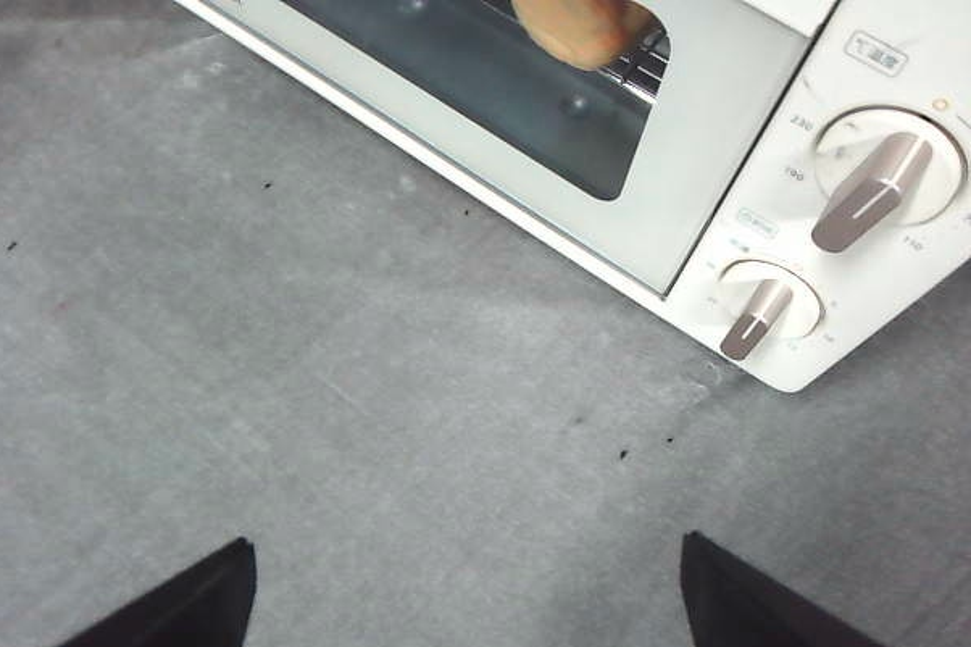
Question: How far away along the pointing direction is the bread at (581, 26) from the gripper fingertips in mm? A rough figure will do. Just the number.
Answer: 178

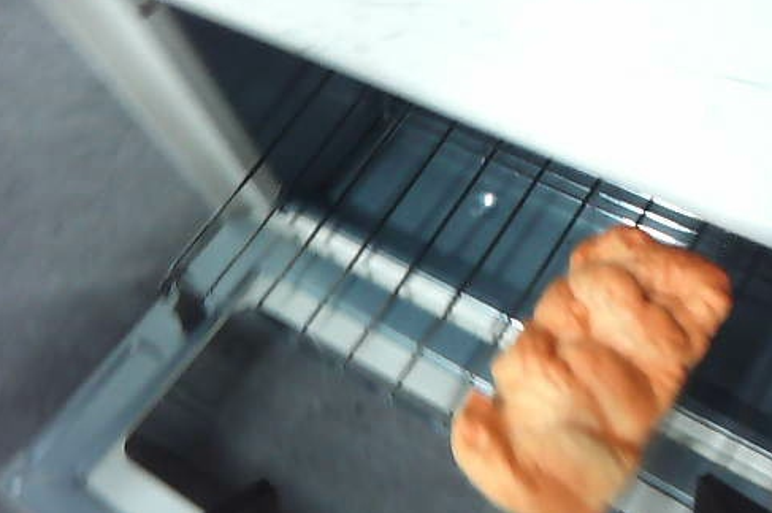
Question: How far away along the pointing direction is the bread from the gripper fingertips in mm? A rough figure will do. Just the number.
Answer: 89

